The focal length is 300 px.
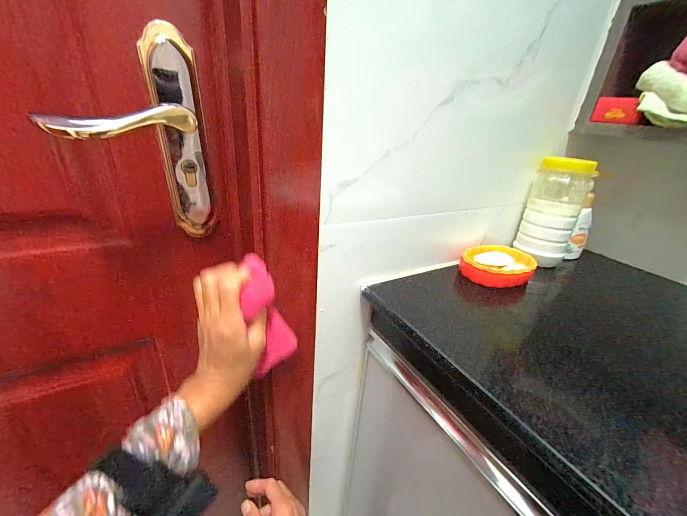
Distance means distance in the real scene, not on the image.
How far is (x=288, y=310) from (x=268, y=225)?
10.9 centimetres

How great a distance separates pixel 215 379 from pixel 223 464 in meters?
0.790

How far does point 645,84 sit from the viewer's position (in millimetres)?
429

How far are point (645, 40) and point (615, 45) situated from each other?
1.36 inches

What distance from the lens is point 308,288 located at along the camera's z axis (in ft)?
1.205

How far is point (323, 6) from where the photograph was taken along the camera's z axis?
0.840 ft

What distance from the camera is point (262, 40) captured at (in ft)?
0.813

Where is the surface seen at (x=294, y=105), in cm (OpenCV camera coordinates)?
(-4.4, -13.8, 27.4)

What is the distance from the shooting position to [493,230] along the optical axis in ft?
1.785

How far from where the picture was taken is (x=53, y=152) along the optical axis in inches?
17.06

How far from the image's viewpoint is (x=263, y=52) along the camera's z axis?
251 millimetres

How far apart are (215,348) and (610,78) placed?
2.166 ft

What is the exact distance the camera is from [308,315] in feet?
1.267

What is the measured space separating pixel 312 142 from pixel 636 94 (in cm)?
49.0

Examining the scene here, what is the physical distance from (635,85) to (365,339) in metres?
0.539

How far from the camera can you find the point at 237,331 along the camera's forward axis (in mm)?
299

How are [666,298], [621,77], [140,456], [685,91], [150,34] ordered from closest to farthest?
[140,456] < [150,34] < [685,91] < [621,77] < [666,298]

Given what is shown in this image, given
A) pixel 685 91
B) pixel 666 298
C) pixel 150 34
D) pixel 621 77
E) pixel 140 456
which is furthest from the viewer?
pixel 666 298

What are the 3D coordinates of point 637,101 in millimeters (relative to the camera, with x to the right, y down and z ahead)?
(418, -223, 433)

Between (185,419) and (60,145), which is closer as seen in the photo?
(185,419)

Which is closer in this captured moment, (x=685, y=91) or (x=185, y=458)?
(x=185, y=458)

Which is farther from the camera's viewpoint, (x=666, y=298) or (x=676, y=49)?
(x=666, y=298)

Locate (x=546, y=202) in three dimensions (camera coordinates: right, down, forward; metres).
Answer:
(0.326, -0.089, 0.490)
